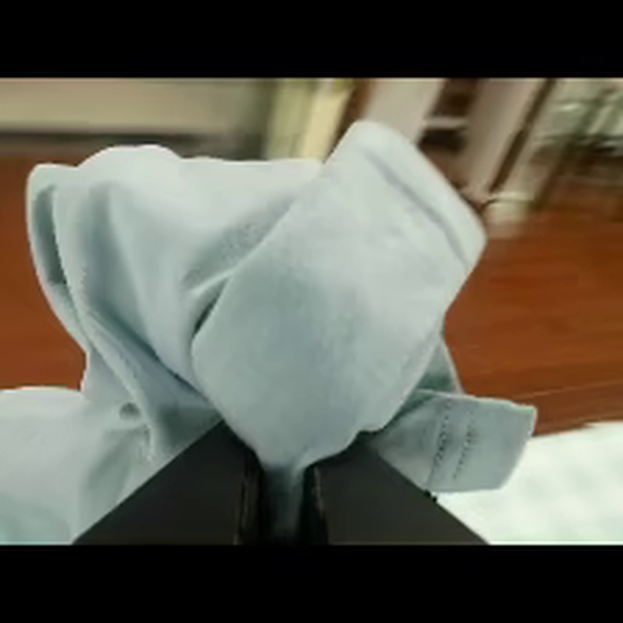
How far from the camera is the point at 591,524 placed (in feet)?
2.775

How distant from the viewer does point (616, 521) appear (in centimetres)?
85.6

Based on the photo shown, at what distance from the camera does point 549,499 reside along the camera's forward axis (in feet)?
2.833

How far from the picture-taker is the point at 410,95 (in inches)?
96.66

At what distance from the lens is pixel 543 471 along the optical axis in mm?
897

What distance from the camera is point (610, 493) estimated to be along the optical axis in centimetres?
88.8

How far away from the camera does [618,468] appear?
0.927 meters

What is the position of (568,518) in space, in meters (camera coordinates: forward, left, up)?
(0.845, -0.352, -0.249)

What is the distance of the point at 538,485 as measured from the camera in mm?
878

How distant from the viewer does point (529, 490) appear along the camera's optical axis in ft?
2.848

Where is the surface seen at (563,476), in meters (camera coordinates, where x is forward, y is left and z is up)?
(0.897, -0.366, -0.208)
